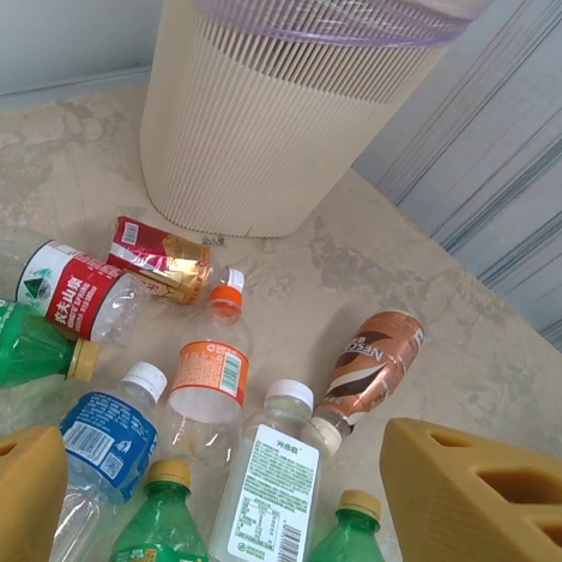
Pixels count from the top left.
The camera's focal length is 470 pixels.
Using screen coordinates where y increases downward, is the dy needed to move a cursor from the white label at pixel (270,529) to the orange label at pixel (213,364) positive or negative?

negative

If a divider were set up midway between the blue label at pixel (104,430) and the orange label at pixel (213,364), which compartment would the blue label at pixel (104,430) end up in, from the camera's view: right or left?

left

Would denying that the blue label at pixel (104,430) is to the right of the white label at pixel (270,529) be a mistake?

no

